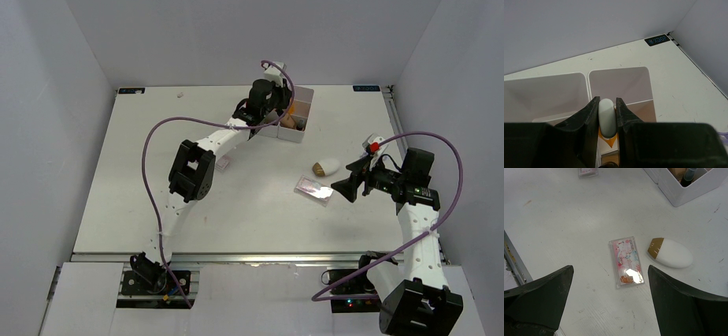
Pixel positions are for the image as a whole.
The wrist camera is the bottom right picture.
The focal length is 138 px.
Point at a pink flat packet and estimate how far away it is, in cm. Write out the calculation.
Location: (626, 262)
Edge pixels: (621, 238), (631, 285)
Size in the image = sqrt((631 - 621)^2 + (285 - 238)^2) = 48 px
True size: about 11.5 cm
Depth = focal length * true size / size in the image = 138 * 11.5 / 48 = 33.1 cm
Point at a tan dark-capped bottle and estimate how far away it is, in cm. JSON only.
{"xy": [687, 177], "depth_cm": 29.3}
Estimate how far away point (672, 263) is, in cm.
29.8
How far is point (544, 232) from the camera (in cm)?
38.9
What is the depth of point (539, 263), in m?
0.359
